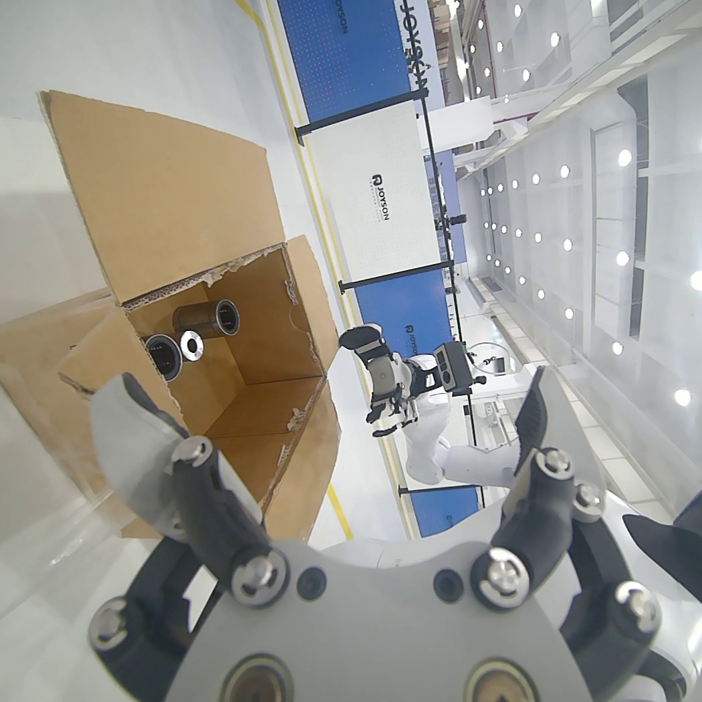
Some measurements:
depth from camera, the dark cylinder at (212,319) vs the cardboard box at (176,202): farther
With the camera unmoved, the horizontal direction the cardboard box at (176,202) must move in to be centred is right.
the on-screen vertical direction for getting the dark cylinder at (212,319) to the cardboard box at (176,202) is up
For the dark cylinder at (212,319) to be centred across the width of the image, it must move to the right.
